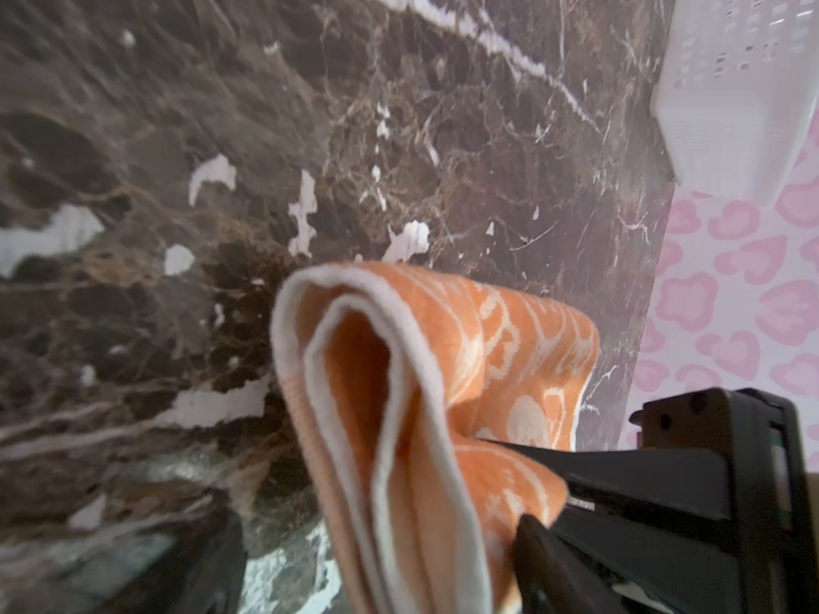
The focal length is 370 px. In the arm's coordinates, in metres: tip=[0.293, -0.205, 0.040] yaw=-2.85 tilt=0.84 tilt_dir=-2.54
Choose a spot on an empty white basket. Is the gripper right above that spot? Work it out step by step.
Empty white basket: at (733, 85)
Spot straight below the gripper: (372, 537)
Offset right in the picture ≈ 0.379 m
Offset up in the picture ≈ 0.178 m
Picture right, in the arm's axes = (cos(yaw), sin(yaw)) = (cos(-2.85), sin(-2.85)) = (-0.958, -0.287)
Picture up, in the arm's axes = (-sin(yaw), cos(yaw)) = (0.287, -0.958)
Move = offset right × picture right + offset up × picture up = 0.379 × (-0.958, -0.287) + 0.178 × (0.287, -0.958) = (-0.312, -0.279) m
Goal = tip + move = (0.293, -0.205) + (-0.312, -0.279) = (-0.019, -0.484) m
Length of the move = √((-0.312)² + (-0.279)²) = 0.419 m
Lined up (within 0.02 m)? 0.419 ≥ 0.02, so no
